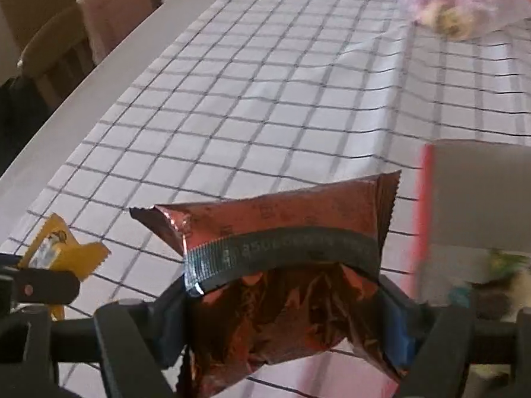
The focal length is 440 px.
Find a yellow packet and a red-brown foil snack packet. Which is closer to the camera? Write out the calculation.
Yellow packet: pixel (53, 248), depth ≈ 22.9 cm
Red-brown foil snack packet: pixel (280, 273), depth ≈ 11.7 cm
Comparison: 11.7 < 22.9
Closer to the camera: red-brown foil snack packet
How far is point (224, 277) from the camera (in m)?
0.114
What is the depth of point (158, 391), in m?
0.060
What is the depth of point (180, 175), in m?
0.443
